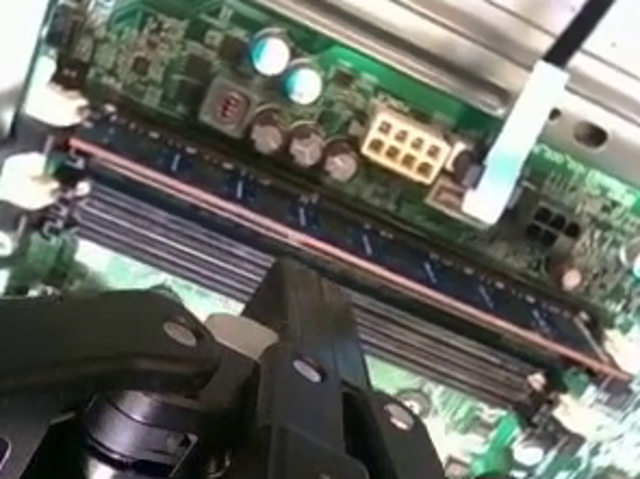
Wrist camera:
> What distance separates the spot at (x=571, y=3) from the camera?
roughly 21.4 cm
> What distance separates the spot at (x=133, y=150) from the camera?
roughly 18.3 cm
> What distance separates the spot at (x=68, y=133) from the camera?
roughly 19.1 cm
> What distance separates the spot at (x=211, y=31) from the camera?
roughly 19.8 cm
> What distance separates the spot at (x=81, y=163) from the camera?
roughly 19.4 cm
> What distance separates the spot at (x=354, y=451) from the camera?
roughly 11.6 cm
